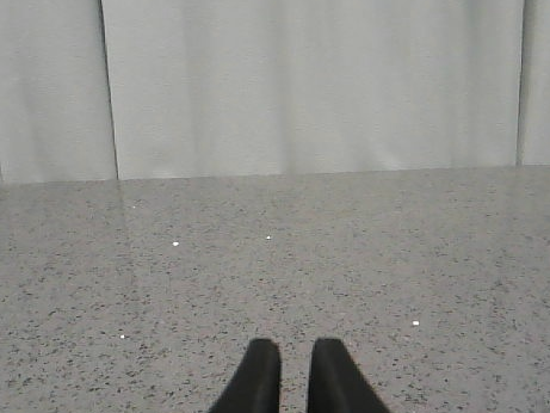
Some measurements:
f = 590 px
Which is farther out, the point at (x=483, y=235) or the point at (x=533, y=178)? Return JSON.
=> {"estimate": "point at (x=533, y=178)"}
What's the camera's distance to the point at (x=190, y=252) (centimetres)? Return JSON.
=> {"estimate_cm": 44.7}
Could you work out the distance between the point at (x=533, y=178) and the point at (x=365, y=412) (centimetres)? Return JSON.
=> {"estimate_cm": 57.0}
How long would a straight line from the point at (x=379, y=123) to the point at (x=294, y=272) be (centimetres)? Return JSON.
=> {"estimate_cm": 29.3}
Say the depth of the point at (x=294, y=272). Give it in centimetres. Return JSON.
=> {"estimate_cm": 40.6}
